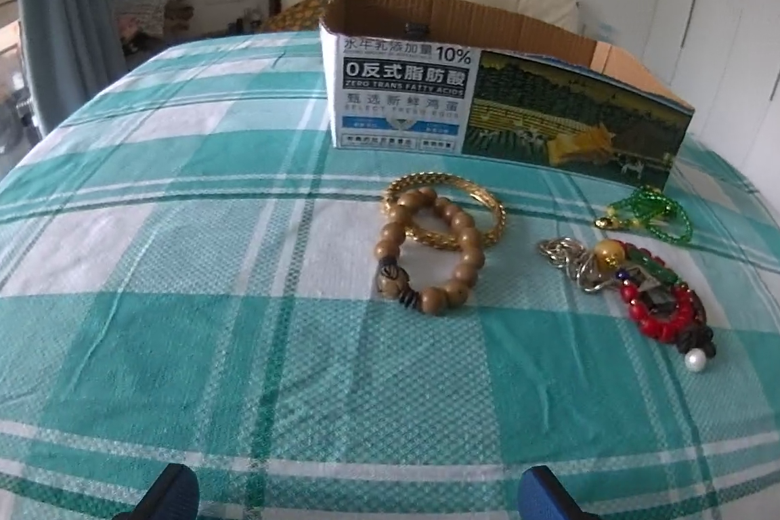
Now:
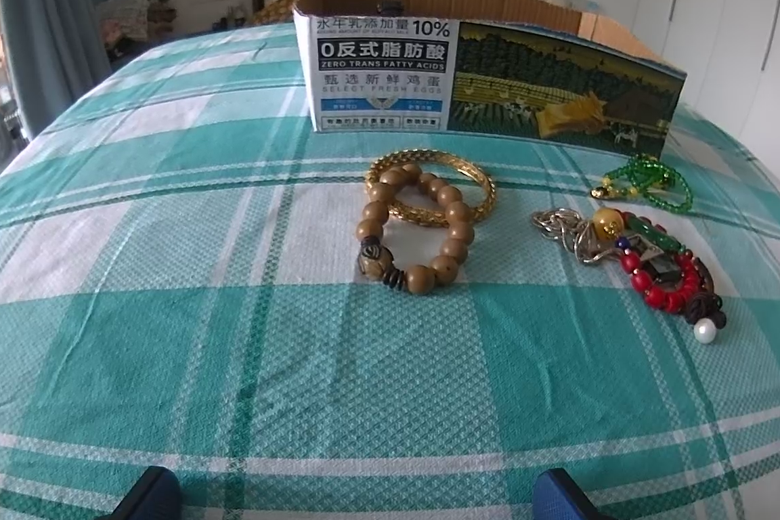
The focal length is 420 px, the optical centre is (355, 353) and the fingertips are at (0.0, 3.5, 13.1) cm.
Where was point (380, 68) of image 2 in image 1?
[401, 90]
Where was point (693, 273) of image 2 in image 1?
[687, 304]
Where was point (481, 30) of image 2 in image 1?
[500, 59]
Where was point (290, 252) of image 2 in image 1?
[310, 267]
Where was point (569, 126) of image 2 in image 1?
[578, 156]
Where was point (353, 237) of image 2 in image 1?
[370, 256]
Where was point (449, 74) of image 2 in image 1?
[467, 100]
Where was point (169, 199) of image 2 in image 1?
[191, 205]
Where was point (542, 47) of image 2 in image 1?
[558, 79]
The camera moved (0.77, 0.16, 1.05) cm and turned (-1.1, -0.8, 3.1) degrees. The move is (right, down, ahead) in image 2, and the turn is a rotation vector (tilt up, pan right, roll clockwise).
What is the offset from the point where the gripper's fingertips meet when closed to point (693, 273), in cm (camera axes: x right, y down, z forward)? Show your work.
Same point in image 1: (687, 304)
Lens distortion: too large to triangulate
Depth by eye ≈ 15.6 cm
Right of the camera ≈ 16.9 cm
Down from the camera ≈ -4.0 cm
Offset = (right, down, depth) − fingertips = (16.9, -4.0, 15.6) − (0.0, 3.5, 13.1) = (16.9, -7.5, 2.5) cm
Between the fingers? no
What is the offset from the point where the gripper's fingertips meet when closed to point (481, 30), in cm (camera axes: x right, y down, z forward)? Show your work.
Same point in image 1: (500, 59)
Lens distortion: too large to triangulate
Depth by eye ≈ 18.0 cm
Right of the camera ≈ 7.2 cm
Down from the camera ≈ -18.6 cm
Offset = (right, down, depth) − fingertips = (7.2, -18.6, 18.0) − (0.0, 3.5, 13.1) = (7.2, -22.1, 4.9) cm
Between the fingers? no
